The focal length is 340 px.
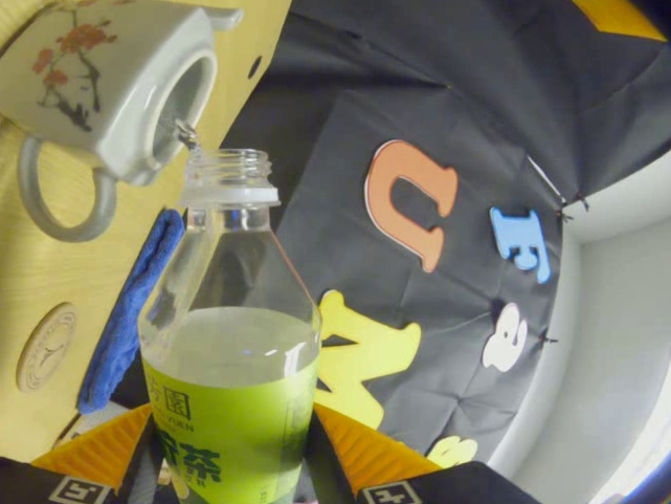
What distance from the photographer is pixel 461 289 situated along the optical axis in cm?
93.7

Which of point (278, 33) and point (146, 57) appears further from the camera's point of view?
point (278, 33)

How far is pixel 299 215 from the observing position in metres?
0.715

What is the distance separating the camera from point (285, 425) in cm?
9.5

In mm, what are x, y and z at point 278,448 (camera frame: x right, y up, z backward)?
(-14, -76, -95)

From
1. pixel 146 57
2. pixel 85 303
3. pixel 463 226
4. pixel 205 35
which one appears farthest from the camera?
pixel 463 226

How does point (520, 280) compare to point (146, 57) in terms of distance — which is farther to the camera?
point (520, 280)

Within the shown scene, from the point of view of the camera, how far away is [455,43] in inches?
26.78

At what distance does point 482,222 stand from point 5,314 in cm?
113.7

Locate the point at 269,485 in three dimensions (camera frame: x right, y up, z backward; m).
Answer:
(-0.017, -0.099, -0.095)

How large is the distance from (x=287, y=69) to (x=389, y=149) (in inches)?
14.14

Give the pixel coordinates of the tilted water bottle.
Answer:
(230, 366)

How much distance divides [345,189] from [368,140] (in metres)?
0.175

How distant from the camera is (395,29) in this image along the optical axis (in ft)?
2.244

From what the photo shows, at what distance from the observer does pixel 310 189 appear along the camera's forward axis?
2.406 ft

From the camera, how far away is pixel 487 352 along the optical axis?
3.239 ft

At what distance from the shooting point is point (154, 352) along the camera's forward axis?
0.084m

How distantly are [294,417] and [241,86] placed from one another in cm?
62.6
